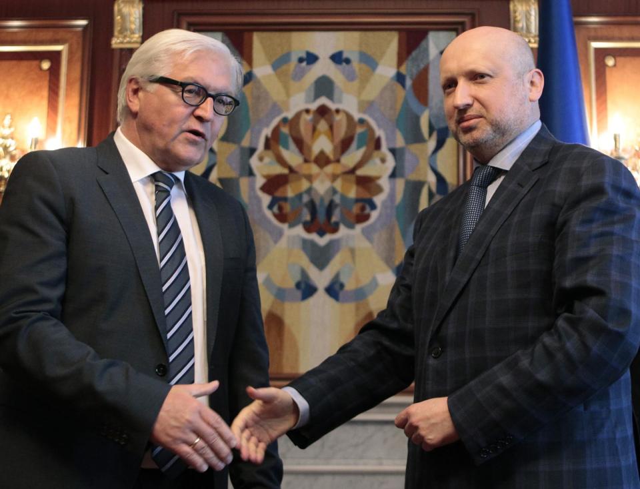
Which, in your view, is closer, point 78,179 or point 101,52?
point 78,179

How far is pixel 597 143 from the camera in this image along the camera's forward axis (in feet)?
12.0

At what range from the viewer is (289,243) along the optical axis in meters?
3.68

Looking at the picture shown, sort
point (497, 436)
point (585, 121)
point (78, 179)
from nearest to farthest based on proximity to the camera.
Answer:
point (497, 436) → point (78, 179) → point (585, 121)

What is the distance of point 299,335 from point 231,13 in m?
1.61

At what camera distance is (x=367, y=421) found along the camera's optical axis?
3547 millimetres

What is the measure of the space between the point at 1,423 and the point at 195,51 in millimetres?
1047

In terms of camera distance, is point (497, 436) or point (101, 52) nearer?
point (497, 436)

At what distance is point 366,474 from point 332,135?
5.18ft

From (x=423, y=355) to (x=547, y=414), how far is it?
0.39 metres

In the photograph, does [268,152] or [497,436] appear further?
[268,152]

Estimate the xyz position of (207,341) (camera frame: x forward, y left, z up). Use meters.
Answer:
(1.91, 0.27, -0.24)

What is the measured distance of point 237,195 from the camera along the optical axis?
3.71 meters

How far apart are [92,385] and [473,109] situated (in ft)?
3.77

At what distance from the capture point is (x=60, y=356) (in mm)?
1647

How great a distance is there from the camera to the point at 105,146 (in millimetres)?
2049

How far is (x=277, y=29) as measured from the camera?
12.6ft

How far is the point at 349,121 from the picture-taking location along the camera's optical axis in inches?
148

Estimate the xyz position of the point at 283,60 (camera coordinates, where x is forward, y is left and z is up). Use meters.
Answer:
(3.81, 0.18, 0.90)

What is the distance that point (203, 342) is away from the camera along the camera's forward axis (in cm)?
192

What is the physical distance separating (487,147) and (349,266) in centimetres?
169

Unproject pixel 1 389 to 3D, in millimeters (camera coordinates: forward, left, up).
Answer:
(1781, 724, -329)

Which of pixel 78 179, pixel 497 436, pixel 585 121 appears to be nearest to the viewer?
pixel 497 436
